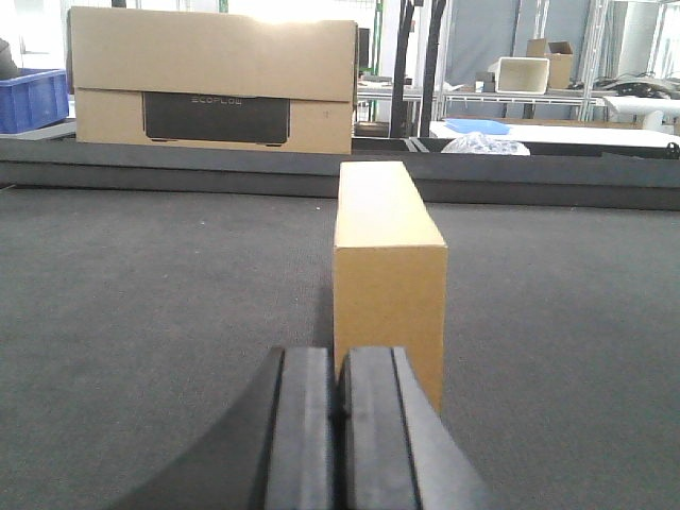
Along the camera's viewing axis, the spot at (88,137) is 91.0 cm out.
Along the camera's viewing axis, the spot at (322,132) is 93.0 cm out.
Along the camera's viewing axis, the spot at (95,298) is 52.4 cm out.
Along the camera's viewing axis, the spot at (349,425) is 9.2 cm out.
Along the camera's viewing axis, the spot at (74,409) is 36.0 cm out.
Along the camera's viewing axis, the spot at (418,240) is 24.6 cm out.
The spot at (326,40) has a depth from the camera of 88.3 cm.
